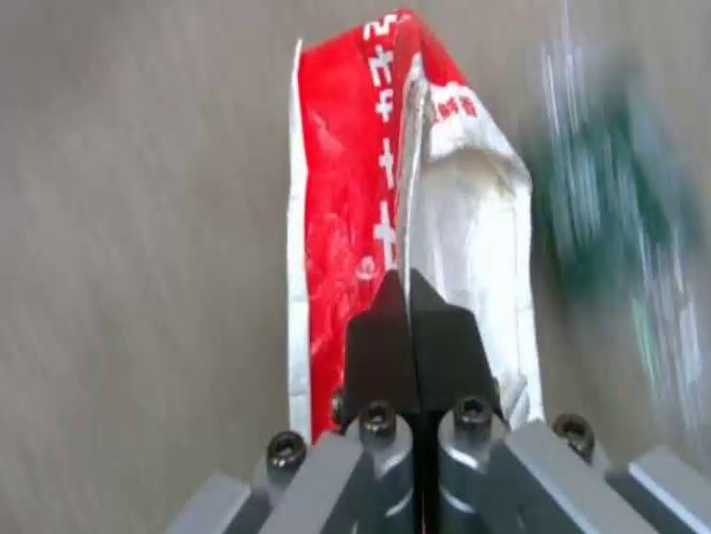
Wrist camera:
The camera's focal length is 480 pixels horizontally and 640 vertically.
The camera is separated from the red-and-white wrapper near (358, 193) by 7 inches.
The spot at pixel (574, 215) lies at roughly 7 inches from the camera.
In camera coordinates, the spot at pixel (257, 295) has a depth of 9 inches.
